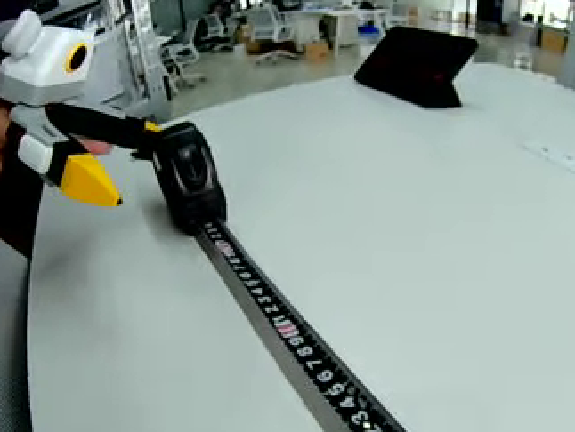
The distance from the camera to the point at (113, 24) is 128.9 centimetres.
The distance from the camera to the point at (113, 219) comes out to 36.6 centimetres.
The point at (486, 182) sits 33.9 centimetres from the camera.
